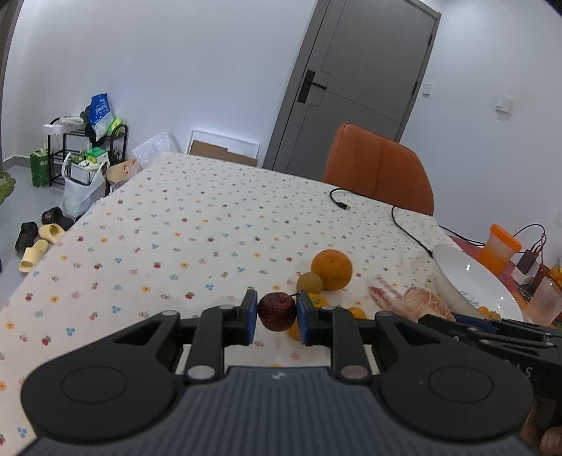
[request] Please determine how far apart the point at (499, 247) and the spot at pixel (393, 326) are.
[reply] 58.5 cm
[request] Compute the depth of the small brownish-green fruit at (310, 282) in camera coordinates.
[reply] 23.2 cm
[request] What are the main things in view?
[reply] Table with patterned cloth, fruit, white bowl, brown chair, door, shoes, bags, black gripper
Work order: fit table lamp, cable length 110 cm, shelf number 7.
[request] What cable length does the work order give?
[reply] 110 cm
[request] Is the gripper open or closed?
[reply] Nearly closed, on a small round fruit
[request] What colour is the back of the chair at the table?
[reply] The chair back is reddish-brown.
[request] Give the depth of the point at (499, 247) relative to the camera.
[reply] 44.1 cm
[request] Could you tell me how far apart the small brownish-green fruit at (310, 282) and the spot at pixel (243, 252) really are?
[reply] 8.1 cm
